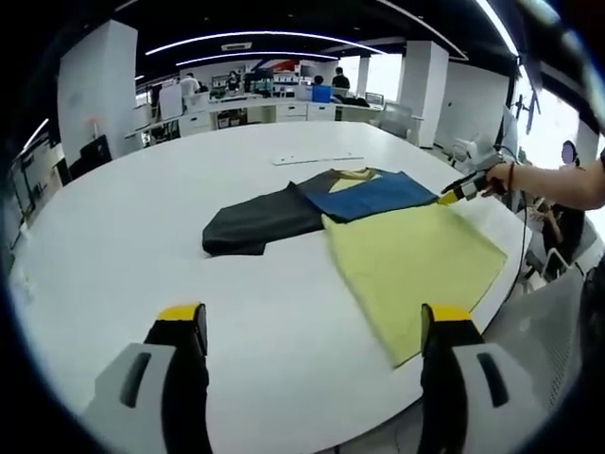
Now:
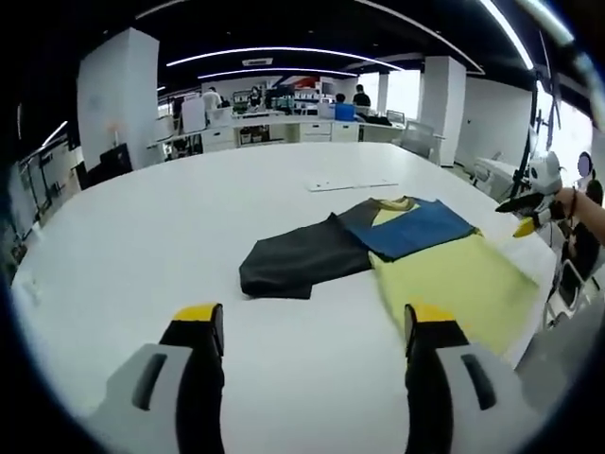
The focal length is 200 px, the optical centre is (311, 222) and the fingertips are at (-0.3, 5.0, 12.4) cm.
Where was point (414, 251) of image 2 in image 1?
[369, 214]
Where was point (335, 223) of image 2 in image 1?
[293, 191]
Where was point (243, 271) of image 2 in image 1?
[205, 234]
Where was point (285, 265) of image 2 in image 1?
[243, 227]
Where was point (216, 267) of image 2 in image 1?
[183, 234]
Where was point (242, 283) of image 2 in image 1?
[204, 243]
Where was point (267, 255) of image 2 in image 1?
[228, 220]
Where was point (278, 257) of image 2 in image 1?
[238, 221]
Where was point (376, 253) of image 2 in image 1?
[328, 215]
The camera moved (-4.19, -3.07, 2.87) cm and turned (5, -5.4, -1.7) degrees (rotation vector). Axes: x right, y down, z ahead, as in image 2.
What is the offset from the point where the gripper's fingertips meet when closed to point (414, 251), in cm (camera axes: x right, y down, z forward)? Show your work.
In image 1: (369, 214)
Lens distortion: too large to triangulate
Depth by eye ~ 31.7 cm
Right of the camera ~ 18.1 cm
Down from the camera ~ 5.0 cm
From the fingertips = (right, down, depth) - fingertips = (18.1, 5.0, 31.7) - (-0.3, 5.0, 12.4) = (18.4, 0.0, 19.3) cm
If I closed now, would that point be between the fingertips? no
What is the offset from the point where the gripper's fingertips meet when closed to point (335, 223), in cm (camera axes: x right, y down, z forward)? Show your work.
In image 1: (293, 191)
Lens distortion: small
Without the rotation = (293, 191) rotated by (-5, 5.4, 1.7) degrees = (313, 209)
Shift in x = 313 - 335 = -22 px
Pixels from centre = 313 - 311 = 2 px
Depth = (focal length * move right - pixels from centre * move ahead) / shift = (200 * (-4.19) - 2 * 2.87) / (-22) = (-838 - 5.74) / (-22) = -843.74 / (-22) = 38.4 cm
Right of the camera = (x - centre x) * depth / focal length = (335 - 311) * 38.4 / 200 = 4.6 cm
Down from the camera = (y - centre y) * depth / focal length = (223 - 222) * 38.4 / 200 = 0.2 cm
From the fingertips = (right, down, depth) - fingertips = (4.6, 0.2, 38.4) - (-0.3, 5.0, 12.4) = (4.9, -4.8, 26.0) cm
If I closed now, would that point be between the fingertips? no
